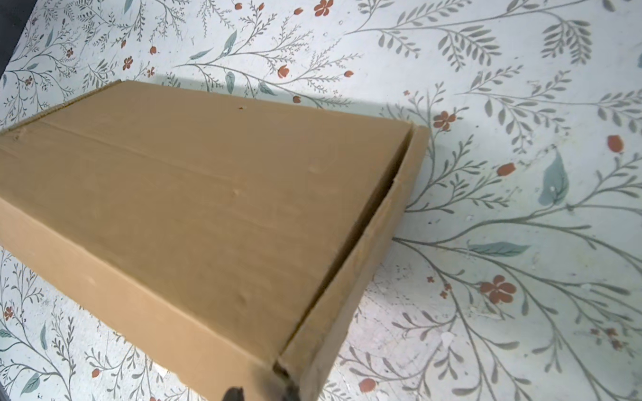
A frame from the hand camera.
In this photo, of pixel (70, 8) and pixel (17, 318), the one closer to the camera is pixel (17, 318).
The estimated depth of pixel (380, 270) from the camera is 22.3 cm.
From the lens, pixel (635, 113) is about 21.4 cm away.
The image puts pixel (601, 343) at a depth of 18.8 cm.
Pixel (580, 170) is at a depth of 21.2 cm.
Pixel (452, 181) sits 22.7 cm from the camera.
